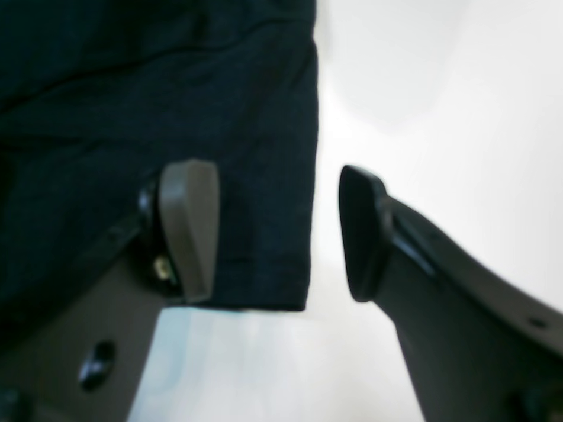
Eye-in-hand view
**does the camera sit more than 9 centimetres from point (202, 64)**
Yep

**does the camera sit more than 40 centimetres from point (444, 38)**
Nope

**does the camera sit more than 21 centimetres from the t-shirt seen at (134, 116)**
Nope

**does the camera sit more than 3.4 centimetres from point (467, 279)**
Yep

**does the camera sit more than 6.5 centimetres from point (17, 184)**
Yep

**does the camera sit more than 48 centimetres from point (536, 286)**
Nope

